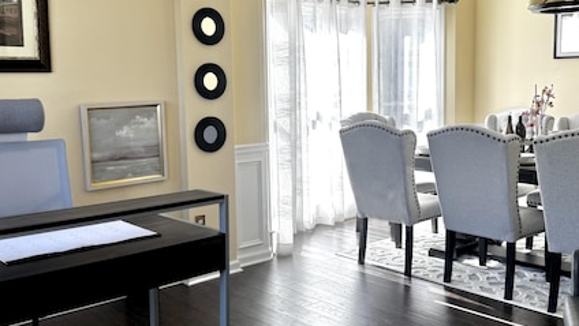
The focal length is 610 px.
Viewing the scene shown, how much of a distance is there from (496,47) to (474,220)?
3.02 metres

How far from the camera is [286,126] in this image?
4.80 meters

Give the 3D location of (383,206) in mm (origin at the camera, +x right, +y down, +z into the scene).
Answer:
(640, 298, 4178)

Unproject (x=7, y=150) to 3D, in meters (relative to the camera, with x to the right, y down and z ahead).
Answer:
(-1.26, -0.06, 2.79)

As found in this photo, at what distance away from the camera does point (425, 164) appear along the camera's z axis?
4370 mm

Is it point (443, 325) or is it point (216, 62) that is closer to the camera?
point (443, 325)

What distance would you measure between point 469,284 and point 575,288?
150cm

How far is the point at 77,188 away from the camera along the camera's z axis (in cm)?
360

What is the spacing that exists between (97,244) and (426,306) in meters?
2.09

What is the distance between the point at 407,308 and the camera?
3549 mm

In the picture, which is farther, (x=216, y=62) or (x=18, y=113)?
(x=216, y=62)

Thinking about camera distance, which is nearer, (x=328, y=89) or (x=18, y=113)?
(x=18, y=113)

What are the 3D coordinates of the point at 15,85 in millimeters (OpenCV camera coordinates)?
(-1470, -420, 3338)

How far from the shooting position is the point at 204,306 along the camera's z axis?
12.1ft

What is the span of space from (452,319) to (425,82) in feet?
10.4

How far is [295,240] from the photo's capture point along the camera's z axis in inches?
203

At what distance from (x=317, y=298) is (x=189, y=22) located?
6.25ft

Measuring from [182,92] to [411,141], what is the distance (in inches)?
59.4

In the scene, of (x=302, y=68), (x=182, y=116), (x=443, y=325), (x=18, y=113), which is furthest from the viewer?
(x=302, y=68)

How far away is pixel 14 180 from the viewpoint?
2800mm

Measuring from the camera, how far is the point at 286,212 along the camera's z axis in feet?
15.5

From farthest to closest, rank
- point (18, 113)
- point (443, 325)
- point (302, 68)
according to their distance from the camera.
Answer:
point (302, 68), point (443, 325), point (18, 113)

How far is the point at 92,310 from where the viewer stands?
3.65 meters
